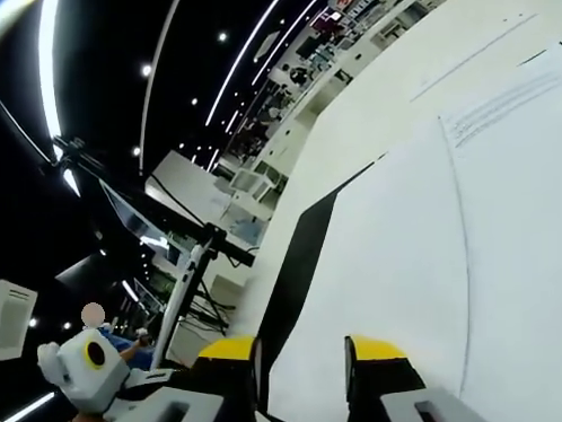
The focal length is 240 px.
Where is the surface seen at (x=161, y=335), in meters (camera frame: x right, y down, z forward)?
(-0.225, 0.221, 0.356)

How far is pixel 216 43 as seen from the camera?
3505 mm

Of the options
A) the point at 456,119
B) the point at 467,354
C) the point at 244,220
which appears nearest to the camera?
the point at 467,354

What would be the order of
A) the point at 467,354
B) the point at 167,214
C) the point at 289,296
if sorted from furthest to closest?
the point at 167,214 > the point at 289,296 > the point at 467,354

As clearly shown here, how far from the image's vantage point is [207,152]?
5180 mm

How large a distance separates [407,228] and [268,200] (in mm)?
3348

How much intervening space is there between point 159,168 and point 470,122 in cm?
501.3

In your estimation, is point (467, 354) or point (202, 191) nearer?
point (467, 354)

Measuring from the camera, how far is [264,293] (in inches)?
14.83

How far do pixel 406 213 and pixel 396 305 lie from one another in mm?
80

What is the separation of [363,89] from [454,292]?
2.089ft

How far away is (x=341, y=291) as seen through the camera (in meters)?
0.204

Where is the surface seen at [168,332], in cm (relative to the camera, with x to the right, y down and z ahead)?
(-21.1, 21.5, 36.1)

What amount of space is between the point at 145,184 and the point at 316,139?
453.4cm

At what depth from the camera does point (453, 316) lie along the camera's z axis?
9.4 centimetres

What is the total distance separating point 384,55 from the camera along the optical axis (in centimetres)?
63.5

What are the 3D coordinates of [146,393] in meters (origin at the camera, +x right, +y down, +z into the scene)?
(-0.140, 0.173, 0.155)

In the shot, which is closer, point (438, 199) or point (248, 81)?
point (438, 199)

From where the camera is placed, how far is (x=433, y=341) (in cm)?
9.5

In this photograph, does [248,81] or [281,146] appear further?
[248,81]

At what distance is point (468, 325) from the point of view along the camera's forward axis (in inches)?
3.21

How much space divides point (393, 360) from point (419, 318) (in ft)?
0.184

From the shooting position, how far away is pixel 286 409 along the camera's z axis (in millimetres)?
159
